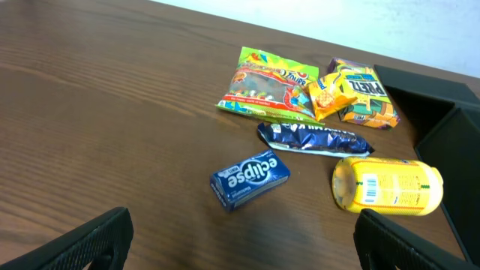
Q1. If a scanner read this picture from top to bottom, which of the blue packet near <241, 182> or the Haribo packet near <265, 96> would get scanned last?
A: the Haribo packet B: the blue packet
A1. B

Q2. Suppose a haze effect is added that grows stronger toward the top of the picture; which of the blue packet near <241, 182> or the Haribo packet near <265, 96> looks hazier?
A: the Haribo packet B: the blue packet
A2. A

